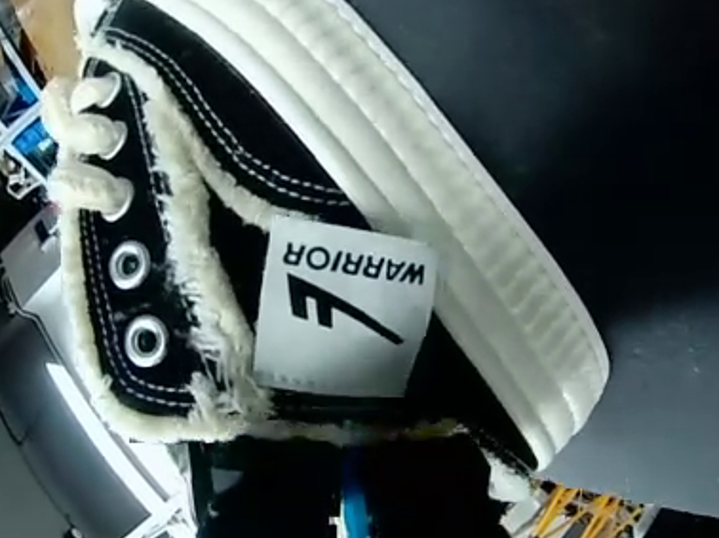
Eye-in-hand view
- Quick check: how far is the shoe at column 236, row 101 from the white label at column 347, row 295 in cm?
- roughly 5.2 cm
- How wide is the white label at column 347, row 295 where the fingers would close on it in cm?
- roughly 3.3 cm
- Work out how far the white label at column 347, row 295 is from the camera's viewpoint. In cm, please.
- roughly 7.7 cm
